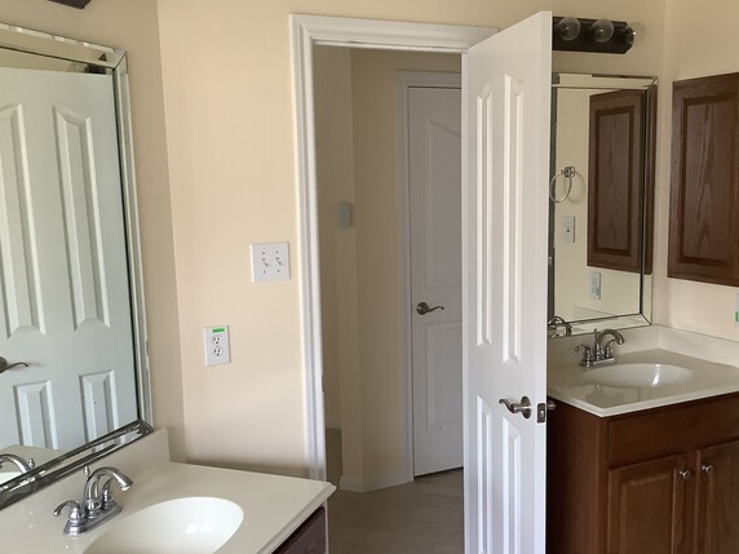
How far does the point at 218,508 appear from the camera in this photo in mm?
1738

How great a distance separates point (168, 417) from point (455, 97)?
236 cm

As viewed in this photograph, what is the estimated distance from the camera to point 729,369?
8.19 ft

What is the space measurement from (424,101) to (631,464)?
2.13 m

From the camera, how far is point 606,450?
2.14m

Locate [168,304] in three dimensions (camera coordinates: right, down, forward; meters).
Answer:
(-0.60, 0.08, 2.04)

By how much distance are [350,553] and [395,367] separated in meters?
0.99

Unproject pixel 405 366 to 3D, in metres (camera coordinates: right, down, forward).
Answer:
(0.19, 0.48, 3.63)

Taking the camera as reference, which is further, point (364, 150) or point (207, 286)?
point (364, 150)

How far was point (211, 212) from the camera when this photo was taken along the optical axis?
2075mm

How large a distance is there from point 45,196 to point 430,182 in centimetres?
226

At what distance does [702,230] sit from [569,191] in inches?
20.6

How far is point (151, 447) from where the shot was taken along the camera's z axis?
196 centimetres

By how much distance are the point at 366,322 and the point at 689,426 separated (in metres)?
1.70

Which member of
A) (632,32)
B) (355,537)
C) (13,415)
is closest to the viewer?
(13,415)

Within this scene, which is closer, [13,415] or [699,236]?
[13,415]

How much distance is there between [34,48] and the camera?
63.8 inches

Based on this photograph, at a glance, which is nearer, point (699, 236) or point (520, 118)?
point (520, 118)

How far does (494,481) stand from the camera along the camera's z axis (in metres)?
2.39

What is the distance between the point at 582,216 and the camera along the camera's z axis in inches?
109

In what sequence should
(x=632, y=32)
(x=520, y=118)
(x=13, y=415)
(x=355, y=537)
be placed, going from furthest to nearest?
1. (x=355, y=537)
2. (x=632, y=32)
3. (x=520, y=118)
4. (x=13, y=415)

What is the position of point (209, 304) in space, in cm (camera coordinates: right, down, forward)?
(-49, 8, 211)

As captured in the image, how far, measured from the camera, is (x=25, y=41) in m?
1.59
